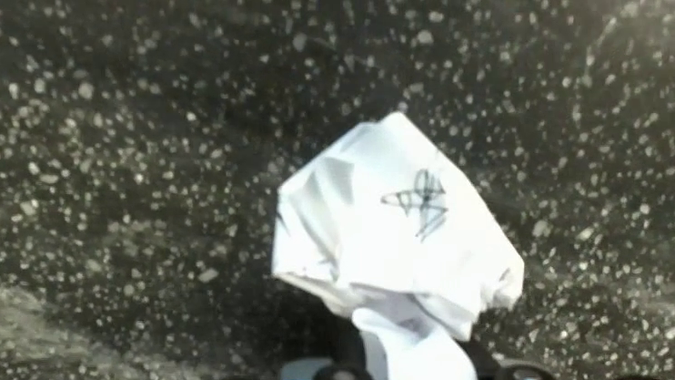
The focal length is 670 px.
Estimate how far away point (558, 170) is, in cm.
16.0
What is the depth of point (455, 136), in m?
0.156
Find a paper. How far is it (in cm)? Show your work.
Location: (395, 248)
Edge pixels: (366, 350), (509, 242)
Size in the image = sqrt((509 - 366)^2 + (350 - 242)^2) = 179 px
Real size: about 4.1 cm
Depth = focal length * real size / size in the image = 670 * 4.1 / 179 = 15.3 cm
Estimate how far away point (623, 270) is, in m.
0.173
